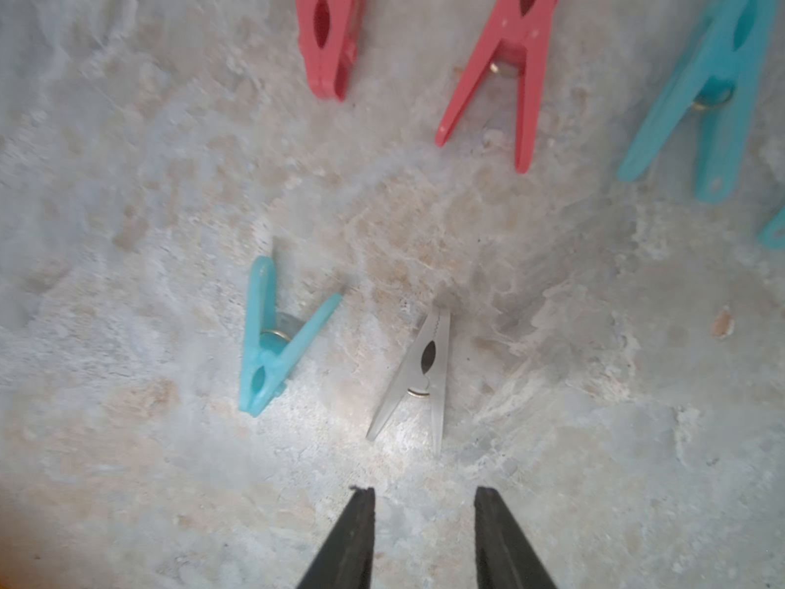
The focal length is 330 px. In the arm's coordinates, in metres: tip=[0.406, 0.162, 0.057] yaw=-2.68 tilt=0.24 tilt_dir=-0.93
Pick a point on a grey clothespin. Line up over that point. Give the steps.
Grey clothespin: pixel (424, 379)
Where the gripper would land: (432, 419)
Error right in the picture ≈ -0.004 m
Error up in the picture ≈ 0.017 m
Picture right, in the arm's axes = (cos(yaw), sin(yaw)) = (cos(-2.68), sin(-2.68)) = (-0.895, -0.445)
Picture up, in the arm's axes = (-sin(yaw), cos(yaw)) = (0.445, -0.895)
Move = error right × picture right + error up × picture up = -0.004 × (-0.895, -0.445) + 0.017 × (0.445, -0.895) = (0.011, -0.013) m
Target = tip + move = (0.406, 0.162) + (0.011, -0.013) = (0.417, 0.149) m
Distance to move = √(0.011² + (-0.013)²) = 0.017 m
Lined up before the move (within 0.02 m)? 0.017 < 0.02, so yes
